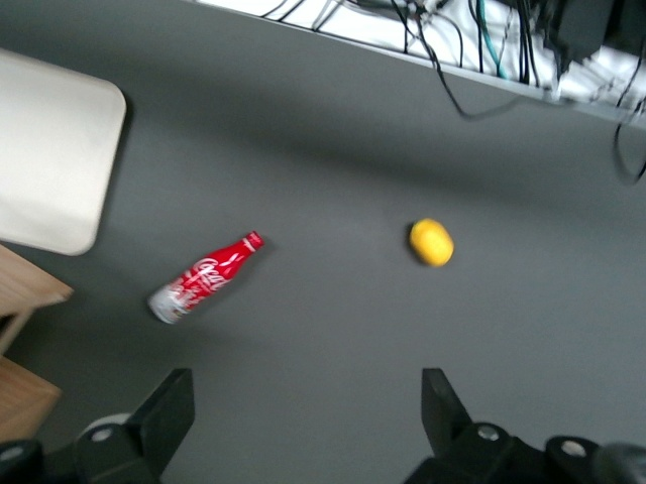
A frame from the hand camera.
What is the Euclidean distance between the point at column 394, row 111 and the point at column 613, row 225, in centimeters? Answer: 45.9 cm.
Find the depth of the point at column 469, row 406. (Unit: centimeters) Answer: 69.2 cm.
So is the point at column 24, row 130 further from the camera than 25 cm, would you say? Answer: Yes.
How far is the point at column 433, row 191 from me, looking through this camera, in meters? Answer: 0.667 m.
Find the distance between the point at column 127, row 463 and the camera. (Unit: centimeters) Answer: 8.0 cm.
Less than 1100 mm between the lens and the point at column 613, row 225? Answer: Yes.
